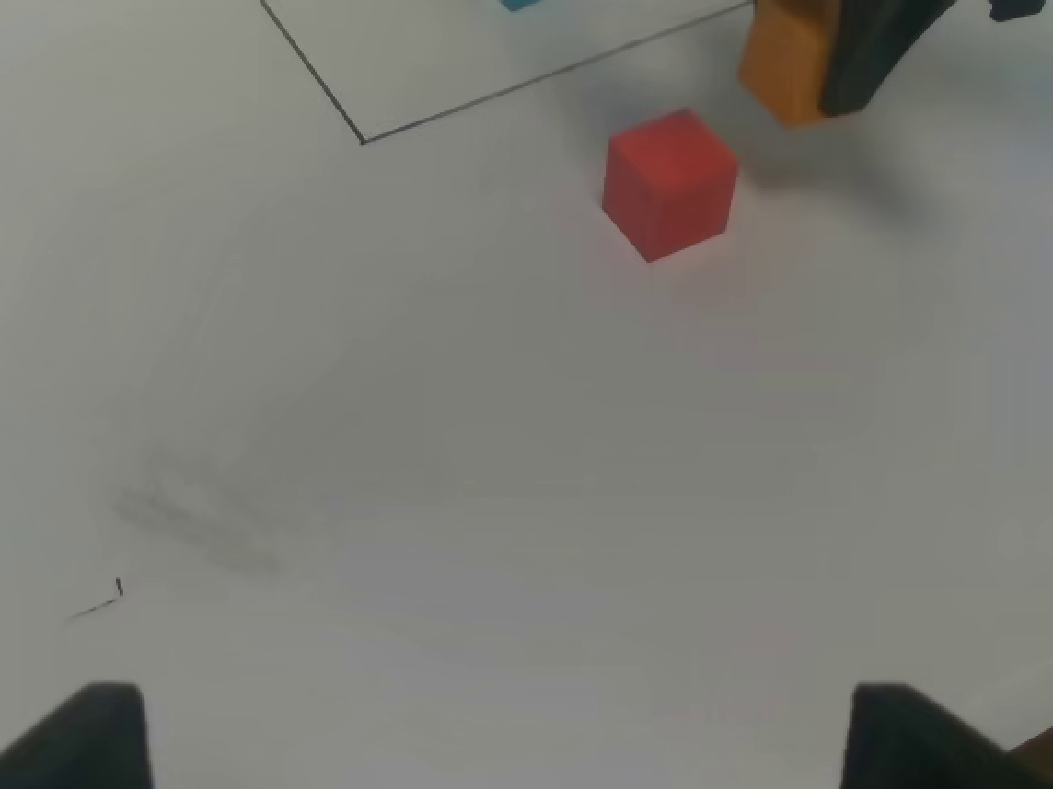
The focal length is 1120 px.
Query: If a box is put right beside the black rectangle on its left-hand side in the picture, is it horizontally closer to the red block @ 671,181 than the black rectangle is? Return JSON.
Result: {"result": "no"}
Query: To move the view from the black rectangle over to the red block @ 671,181, should the frame pan right or left? Return JSON.
Result: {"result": "right"}
